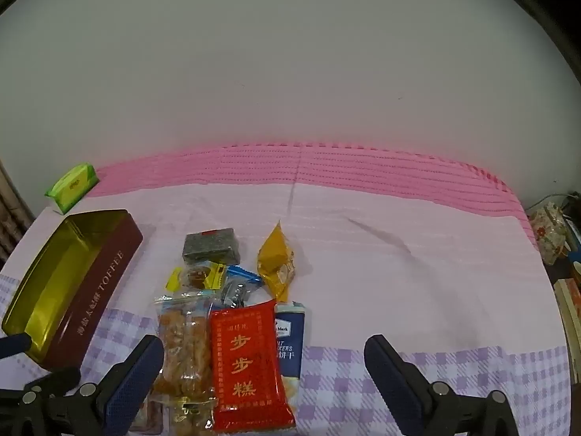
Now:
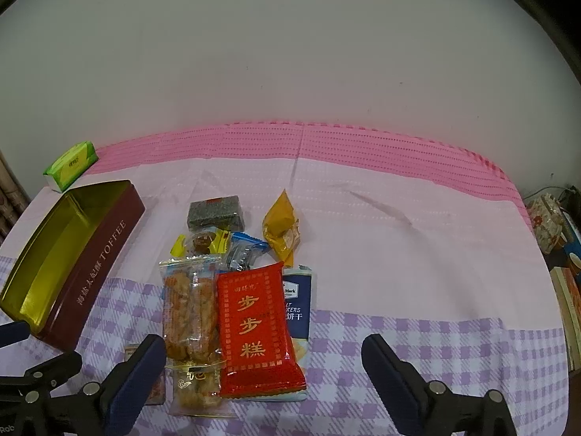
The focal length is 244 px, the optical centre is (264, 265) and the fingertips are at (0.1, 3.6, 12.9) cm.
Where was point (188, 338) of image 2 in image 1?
[182, 377]
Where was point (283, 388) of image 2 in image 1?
[273, 425]
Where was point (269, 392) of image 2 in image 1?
[260, 428]
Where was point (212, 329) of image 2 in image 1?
[205, 368]
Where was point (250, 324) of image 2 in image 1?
[242, 363]
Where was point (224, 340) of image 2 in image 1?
[217, 378]
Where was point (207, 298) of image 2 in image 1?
[200, 337]
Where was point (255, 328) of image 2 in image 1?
[247, 368]
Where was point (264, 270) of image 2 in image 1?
[257, 309]
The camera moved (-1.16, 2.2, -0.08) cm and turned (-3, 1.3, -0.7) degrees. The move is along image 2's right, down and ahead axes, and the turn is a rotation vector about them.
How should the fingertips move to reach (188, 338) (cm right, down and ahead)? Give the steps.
Same point in image 1: (182, 377)
Lens distortion: too large to triangulate
Estimated depth: about 17.2 cm
Right of the camera: about -5.7 cm
Down from the camera: about 5.5 cm
From the fingertips = (right, down, depth) - fingertips = (-5.7, 5.5, 17.2) - (0.1, 3.6, 12.9) = (-5.8, 1.9, 4.3) cm
If I closed now, would that point be between the fingertips? no
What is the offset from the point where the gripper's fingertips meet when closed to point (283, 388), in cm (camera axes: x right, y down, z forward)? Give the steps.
Same point in image 1: (273, 425)
Lens distortion: too large to triangulate
Estimated depth: about 15.9 cm
Right of the camera: about 1.4 cm
Down from the camera: about 8.9 cm
From the fingertips = (right, down, depth) - fingertips = (1.4, 8.9, 15.9) - (0.1, 3.6, 12.9) = (1.3, 5.3, 3.0) cm
If I closed now, would that point be between the fingertips? no
